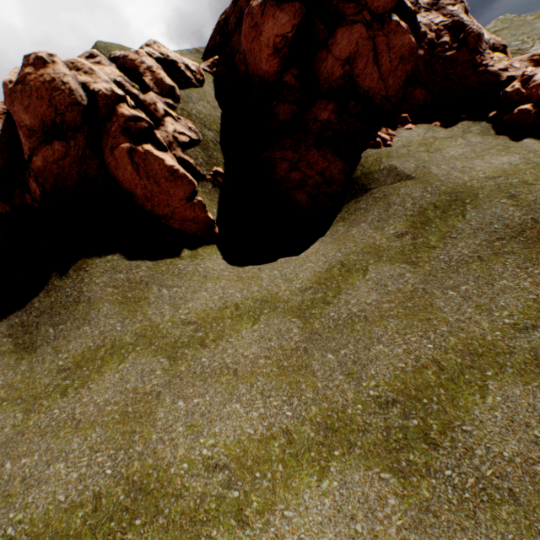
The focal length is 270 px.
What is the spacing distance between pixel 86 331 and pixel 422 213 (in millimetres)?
9425

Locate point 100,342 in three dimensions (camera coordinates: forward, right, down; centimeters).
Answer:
(664, -416, 178)

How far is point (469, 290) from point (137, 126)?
9707 mm

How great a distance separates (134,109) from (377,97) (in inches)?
359

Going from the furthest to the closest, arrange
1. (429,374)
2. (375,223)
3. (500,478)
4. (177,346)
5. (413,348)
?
(375,223) > (177,346) > (413,348) > (429,374) > (500,478)

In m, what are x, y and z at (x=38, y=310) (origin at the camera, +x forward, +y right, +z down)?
(7.46, -6.40, 1.11)

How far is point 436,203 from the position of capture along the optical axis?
291 inches

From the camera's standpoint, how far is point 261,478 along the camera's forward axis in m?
4.22

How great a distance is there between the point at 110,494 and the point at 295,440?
3017 mm

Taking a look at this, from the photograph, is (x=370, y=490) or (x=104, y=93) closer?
(x=370, y=490)

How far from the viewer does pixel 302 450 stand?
178 inches

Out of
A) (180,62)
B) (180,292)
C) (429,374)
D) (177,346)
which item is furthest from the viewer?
(180,62)

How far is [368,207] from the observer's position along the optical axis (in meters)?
8.62

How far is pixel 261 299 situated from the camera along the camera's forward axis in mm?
7062

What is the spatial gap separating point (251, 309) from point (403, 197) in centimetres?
552

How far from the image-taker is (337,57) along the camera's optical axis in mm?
10195

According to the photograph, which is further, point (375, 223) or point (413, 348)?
point (375, 223)

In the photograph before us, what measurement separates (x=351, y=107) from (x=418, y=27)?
3958 millimetres

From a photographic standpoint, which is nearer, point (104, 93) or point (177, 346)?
point (177, 346)

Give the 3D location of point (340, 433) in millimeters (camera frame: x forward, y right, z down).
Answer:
(4672, 1219, 2825)

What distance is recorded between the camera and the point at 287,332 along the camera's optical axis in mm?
6223

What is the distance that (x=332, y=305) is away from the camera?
6457mm

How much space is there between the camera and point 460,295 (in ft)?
19.1
